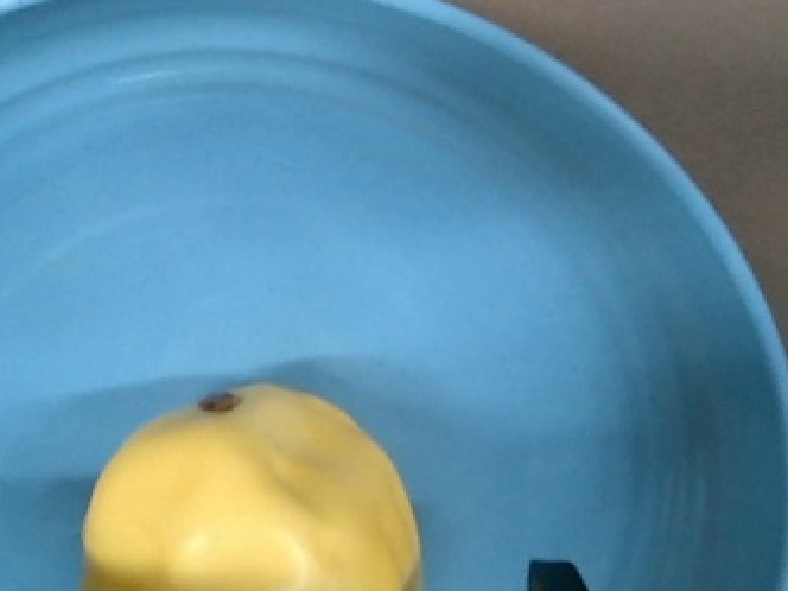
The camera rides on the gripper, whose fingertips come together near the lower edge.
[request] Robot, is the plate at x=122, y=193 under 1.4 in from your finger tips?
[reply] Nope
